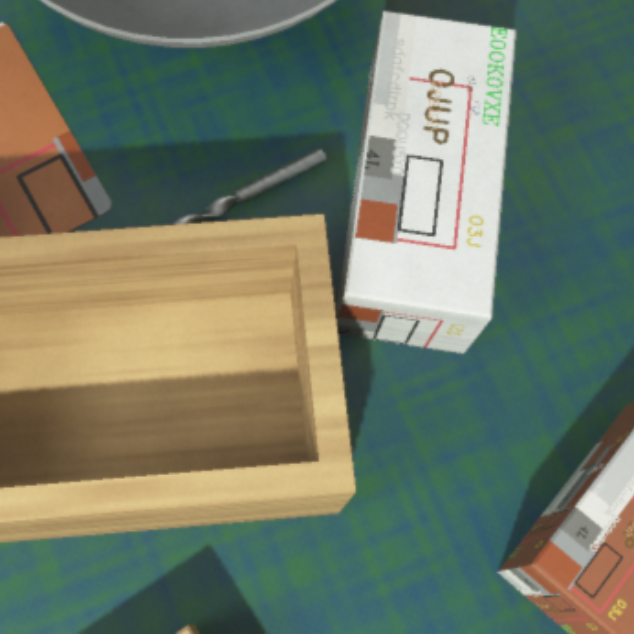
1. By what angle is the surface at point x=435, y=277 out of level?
0°
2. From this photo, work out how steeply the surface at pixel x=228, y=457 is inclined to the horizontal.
0°
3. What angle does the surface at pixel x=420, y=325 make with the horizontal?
90°
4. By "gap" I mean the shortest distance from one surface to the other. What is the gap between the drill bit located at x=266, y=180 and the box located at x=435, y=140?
0.4 in
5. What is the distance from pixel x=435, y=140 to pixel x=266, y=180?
2.4 in
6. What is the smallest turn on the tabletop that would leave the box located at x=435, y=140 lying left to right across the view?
82°
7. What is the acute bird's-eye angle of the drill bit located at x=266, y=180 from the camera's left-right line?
31°
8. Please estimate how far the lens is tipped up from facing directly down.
18°
